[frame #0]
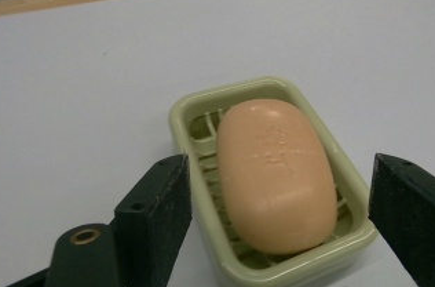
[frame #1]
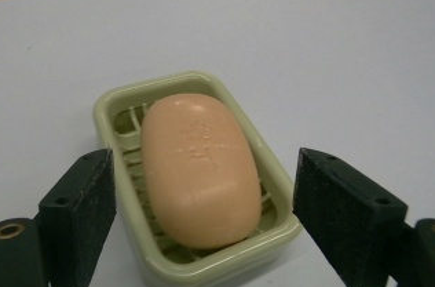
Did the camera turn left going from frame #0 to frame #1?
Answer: no
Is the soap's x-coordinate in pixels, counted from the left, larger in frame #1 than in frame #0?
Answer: no
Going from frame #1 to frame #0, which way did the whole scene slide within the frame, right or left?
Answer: right
